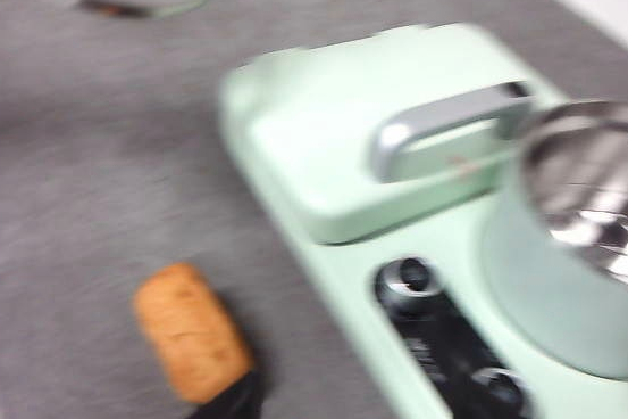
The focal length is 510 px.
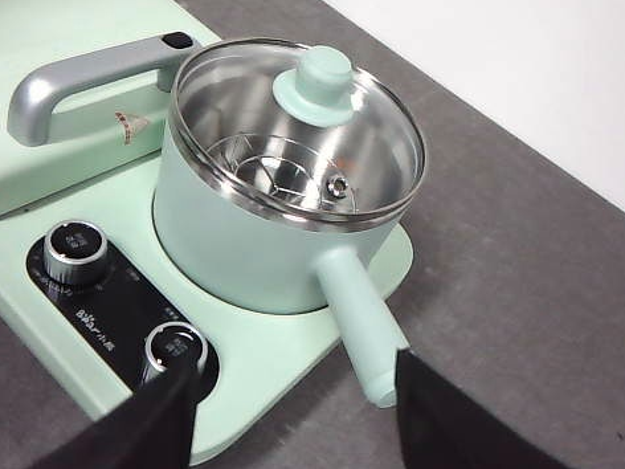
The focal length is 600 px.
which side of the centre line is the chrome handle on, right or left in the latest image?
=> left
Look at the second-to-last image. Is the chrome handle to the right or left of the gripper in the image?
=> right
